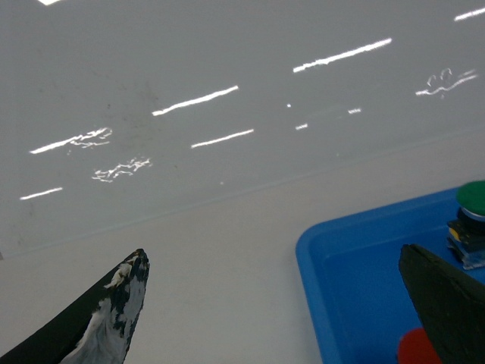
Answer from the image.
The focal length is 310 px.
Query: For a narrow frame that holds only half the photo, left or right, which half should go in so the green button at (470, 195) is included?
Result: right
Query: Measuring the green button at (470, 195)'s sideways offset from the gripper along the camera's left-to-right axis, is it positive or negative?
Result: positive
